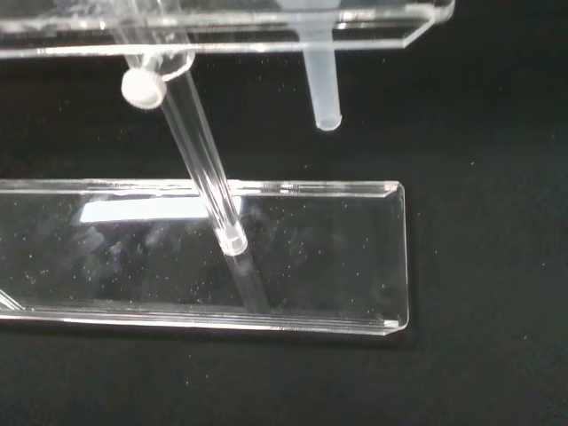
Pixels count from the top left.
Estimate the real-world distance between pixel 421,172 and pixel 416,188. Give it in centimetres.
About 1.3 centimetres.
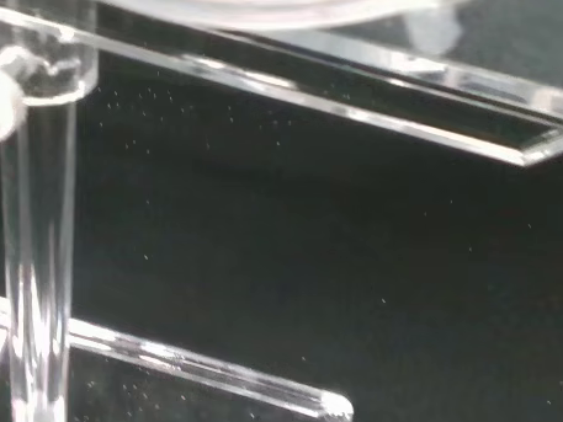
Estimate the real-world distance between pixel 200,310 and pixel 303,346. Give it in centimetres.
About 4.3 centimetres.
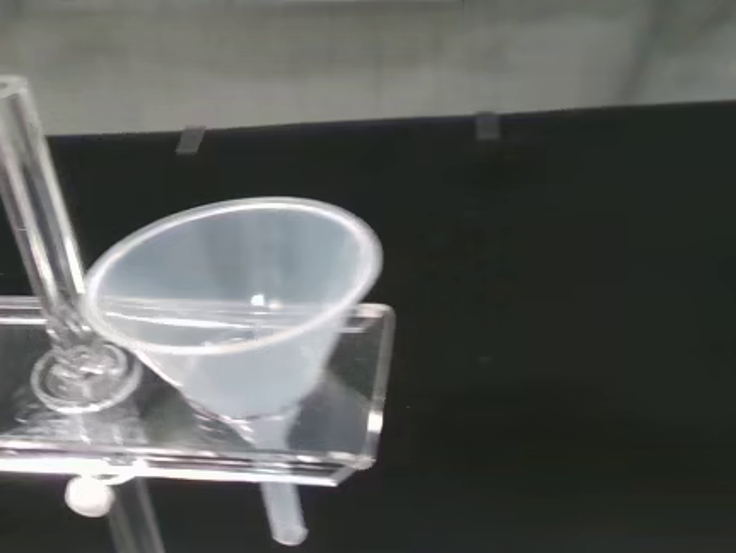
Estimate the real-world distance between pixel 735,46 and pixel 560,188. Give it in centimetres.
About 50.0 centimetres.
